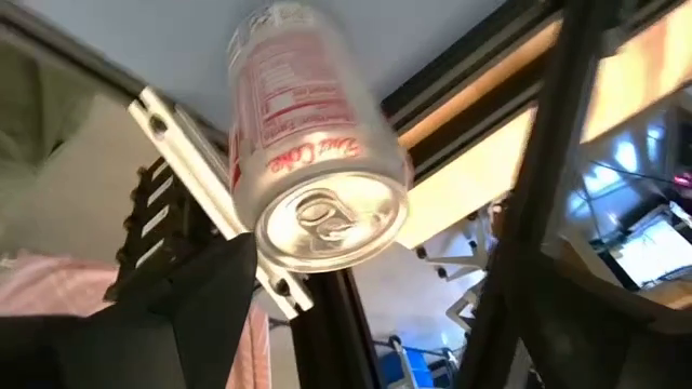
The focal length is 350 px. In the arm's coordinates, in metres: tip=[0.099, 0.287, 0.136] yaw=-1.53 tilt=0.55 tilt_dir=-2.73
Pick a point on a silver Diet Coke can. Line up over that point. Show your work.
Silver Diet Coke can: pixel (314, 151)
Going straight down, the gripper lands at: (382, 250)
Offset right in the image ≈ -0.017 m
Offset up in the image ≈ 0.032 m
Image right, in the arm's axes = (cos(yaw), sin(yaw)) = (cos(-1.53), sin(-1.53)) = (0.041, -0.999)
Image up, in the arm's axes = (-sin(yaw), cos(yaw)) = (0.999, 0.041)
Move = offset right · image right + offset up · image up = -0.017 · (0.041, -0.999) + 0.032 · (0.999, 0.041) = (0.031, 0.018) m
Goal = tip + move = (0.099, 0.287) + (0.031, 0.018) = (0.130, 0.305) m
Length of the move = √(0.031² + 0.018²) = 0.036 m
Lined up to begin with (within 0.02 m)? 0.036 ≥ 0.02, so no
